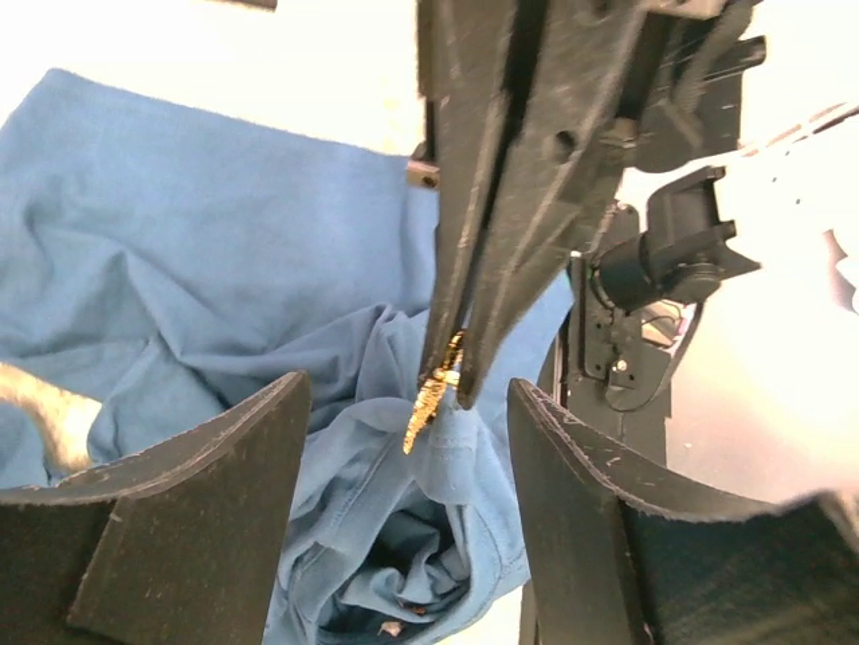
[INFO] the garment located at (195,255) offset left or right of the jaws (cm): left by 15.2
[INFO] forward gap from the jaw tips along the approach axis to the garment (cm): 17.6
